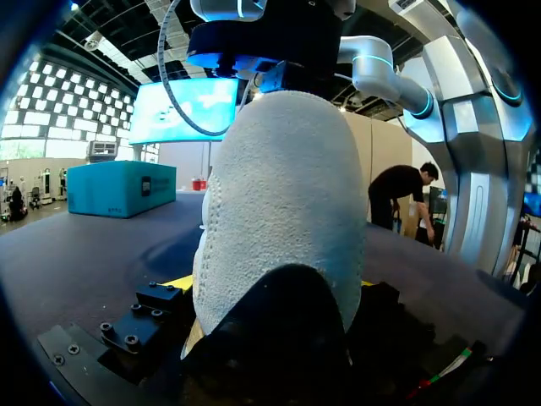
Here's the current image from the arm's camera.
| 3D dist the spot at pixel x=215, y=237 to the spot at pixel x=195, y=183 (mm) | 1894 |
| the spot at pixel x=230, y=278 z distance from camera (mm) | 64 |
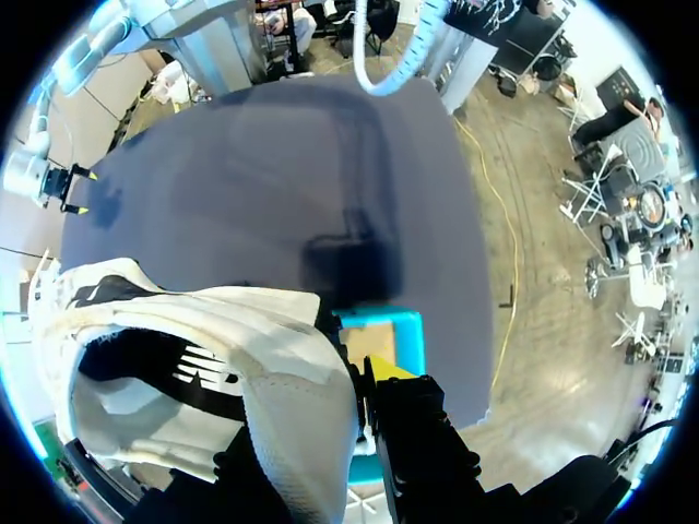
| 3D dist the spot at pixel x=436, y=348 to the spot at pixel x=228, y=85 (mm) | 1211 |
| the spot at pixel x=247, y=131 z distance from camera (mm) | 469 |
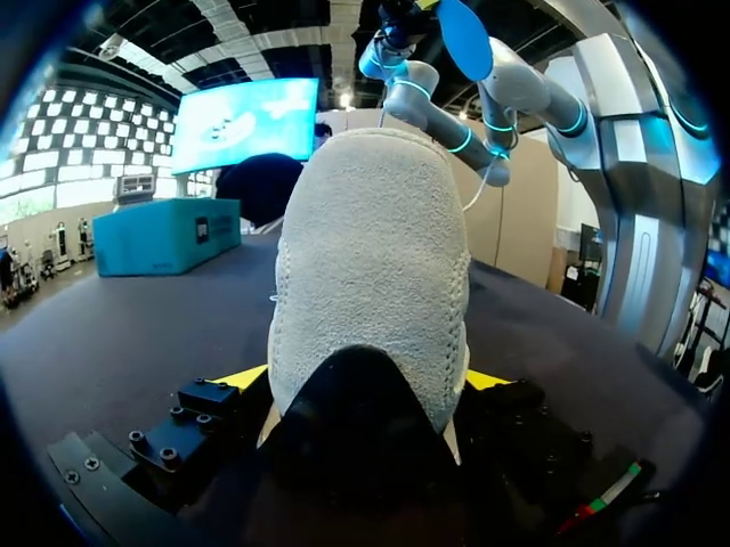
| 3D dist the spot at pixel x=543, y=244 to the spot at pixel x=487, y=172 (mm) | 2511 |
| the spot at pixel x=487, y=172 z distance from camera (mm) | 460 |
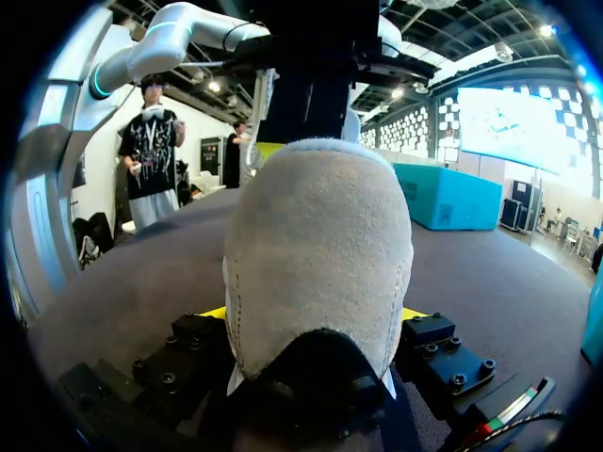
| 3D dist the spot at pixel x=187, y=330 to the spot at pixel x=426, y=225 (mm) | 457 |
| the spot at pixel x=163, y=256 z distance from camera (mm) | 225 |
